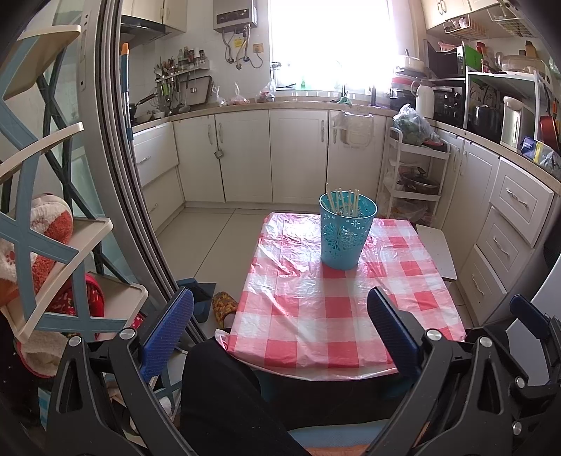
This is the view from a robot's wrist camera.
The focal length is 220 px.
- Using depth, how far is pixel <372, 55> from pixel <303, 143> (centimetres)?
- 117.5 centimetres
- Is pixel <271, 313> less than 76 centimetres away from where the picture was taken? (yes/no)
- yes
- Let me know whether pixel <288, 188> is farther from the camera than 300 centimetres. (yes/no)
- no
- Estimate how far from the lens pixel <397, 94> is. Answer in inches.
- Estimated at 53.1 inches.
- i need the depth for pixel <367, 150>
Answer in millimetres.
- Depth: 1237 millimetres.
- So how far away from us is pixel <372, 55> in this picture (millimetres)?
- I'd estimate 1300 millimetres.
